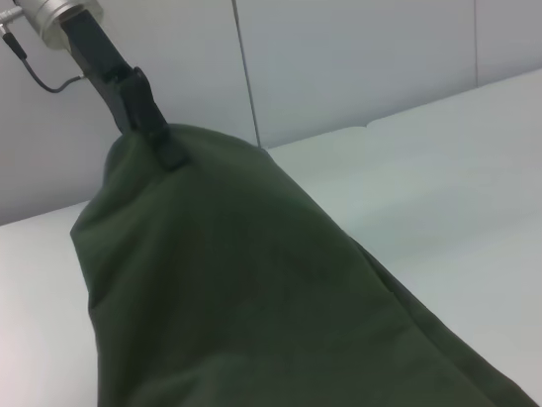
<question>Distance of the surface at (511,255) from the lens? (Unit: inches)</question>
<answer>Approx. 19.4 inches.</answer>
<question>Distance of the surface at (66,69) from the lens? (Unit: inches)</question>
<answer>Approx. 30.9 inches.</answer>
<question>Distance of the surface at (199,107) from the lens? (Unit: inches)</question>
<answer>Approx. 33.8 inches.</answer>
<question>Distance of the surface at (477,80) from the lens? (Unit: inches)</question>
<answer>Approx. 39.6 inches.</answer>
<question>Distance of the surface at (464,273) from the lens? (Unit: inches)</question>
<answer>Approx. 18.9 inches.</answer>
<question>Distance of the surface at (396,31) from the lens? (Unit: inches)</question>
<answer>Approx. 36.4 inches.</answer>
